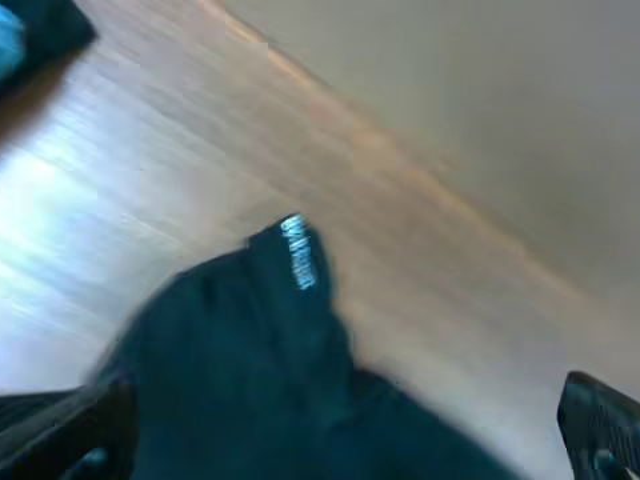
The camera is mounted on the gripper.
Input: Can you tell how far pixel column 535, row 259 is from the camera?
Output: It's about 40.2 centimeters away.
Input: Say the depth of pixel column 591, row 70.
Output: The camera is 21.7 centimeters from pixel column 591, row 70.
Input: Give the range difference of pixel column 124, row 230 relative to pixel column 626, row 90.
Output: Roughly 9.4 centimeters farther from the camera.
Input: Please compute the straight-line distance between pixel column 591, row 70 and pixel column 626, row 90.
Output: Estimated: 2.1 centimeters.
